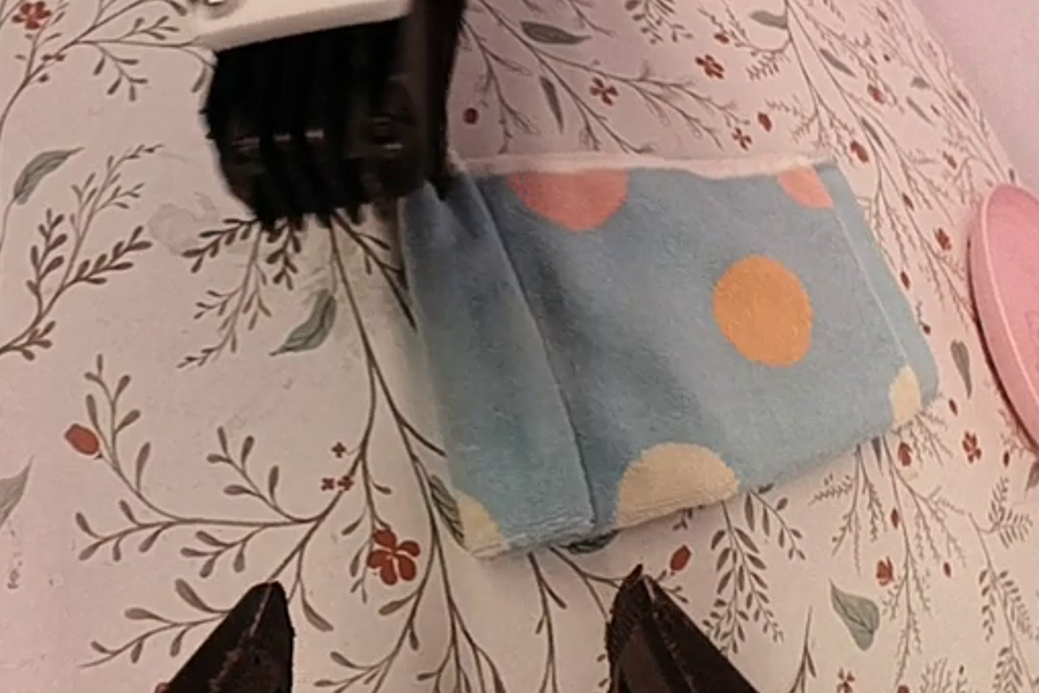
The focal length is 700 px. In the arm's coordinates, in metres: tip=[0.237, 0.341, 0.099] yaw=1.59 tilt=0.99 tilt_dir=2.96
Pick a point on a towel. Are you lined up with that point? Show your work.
Towel: pixel (655, 338)
Going straight down, the gripper lands at: (355, 615)
Error right in the image ≈ 0.096 m
Error up in the image ≈ 0.085 m
Image right, in the arm's axes = (cos(yaw), sin(yaw)) = (cos(1.59), sin(1.59)) = (-0.019, 1.000)
Image up, in the arm's axes = (-sin(yaw), cos(yaw)) = (-1.000, -0.019)
Move = error right * image right + error up * image up = 0.096 * (-0.019, 1.000) + 0.085 * (-1.000, -0.019) = (-0.087, 0.094) m
New position = tip + move = (0.237, 0.341) + (-0.087, 0.094) = (0.150, 0.435) m
Length of the move = sqrt((-0.087)^2 + 0.094^2) = 0.128 m
Lined up (within 0.02 m)? 0.128 >= 0.02, so no
